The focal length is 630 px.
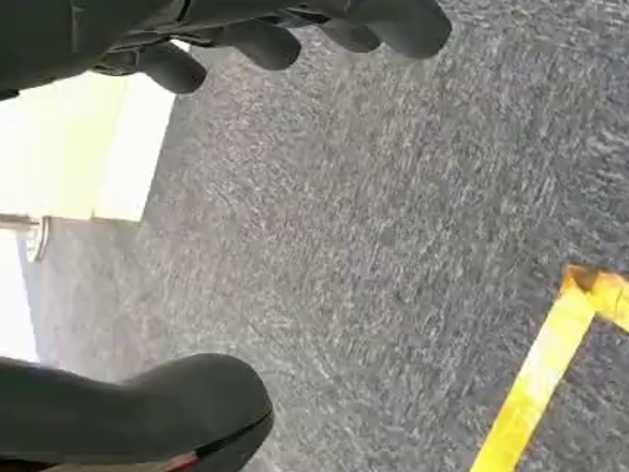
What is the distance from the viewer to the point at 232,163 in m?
1.285

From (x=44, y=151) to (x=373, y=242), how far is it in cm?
107.4

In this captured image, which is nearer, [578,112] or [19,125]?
[578,112]

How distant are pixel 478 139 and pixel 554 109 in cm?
10.5

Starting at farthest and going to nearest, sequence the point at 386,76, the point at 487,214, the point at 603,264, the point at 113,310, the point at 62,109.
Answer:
the point at 113,310 → the point at 62,109 → the point at 386,76 → the point at 487,214 → the point at 603,264

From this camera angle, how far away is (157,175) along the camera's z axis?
5.337 ft

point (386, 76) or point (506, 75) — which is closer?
point (506, 75)

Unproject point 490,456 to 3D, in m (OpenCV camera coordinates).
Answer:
(0.194, 0.244, 0.726)

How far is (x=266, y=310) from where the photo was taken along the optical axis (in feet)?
3.717

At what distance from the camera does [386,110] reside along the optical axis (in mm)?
907

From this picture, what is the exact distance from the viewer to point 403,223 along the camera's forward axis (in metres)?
0.861

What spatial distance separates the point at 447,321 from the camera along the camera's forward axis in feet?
2.584

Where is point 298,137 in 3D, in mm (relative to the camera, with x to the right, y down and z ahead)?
(-30, -173, 1090)

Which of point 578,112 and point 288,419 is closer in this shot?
point 578,112

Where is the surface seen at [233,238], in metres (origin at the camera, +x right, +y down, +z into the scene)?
(-0.164, 0.003, 1.263)

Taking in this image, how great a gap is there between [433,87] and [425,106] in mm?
27

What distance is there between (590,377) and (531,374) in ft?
0.220

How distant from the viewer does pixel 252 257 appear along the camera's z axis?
46.80 inches

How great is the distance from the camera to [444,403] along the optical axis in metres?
0.782

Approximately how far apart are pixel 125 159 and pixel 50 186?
8.71 inches

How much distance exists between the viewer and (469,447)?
0.749 meters

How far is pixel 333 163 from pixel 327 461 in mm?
452

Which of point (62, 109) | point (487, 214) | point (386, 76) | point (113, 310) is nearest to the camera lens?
point (487, 214)
